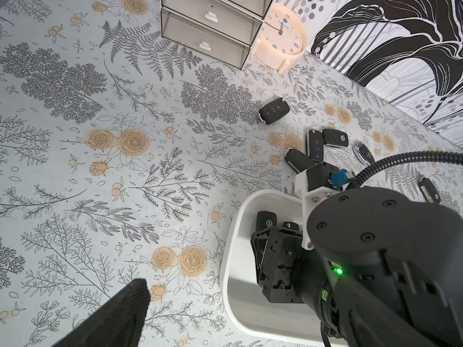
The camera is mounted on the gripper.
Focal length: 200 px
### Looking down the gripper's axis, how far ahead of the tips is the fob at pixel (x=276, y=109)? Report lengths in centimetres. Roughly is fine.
Approximately 32 centimetres

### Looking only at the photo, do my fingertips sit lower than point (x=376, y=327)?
No

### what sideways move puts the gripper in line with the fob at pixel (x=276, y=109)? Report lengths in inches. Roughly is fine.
Right: 3 inches

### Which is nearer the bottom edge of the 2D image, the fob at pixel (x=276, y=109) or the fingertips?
The fingertips

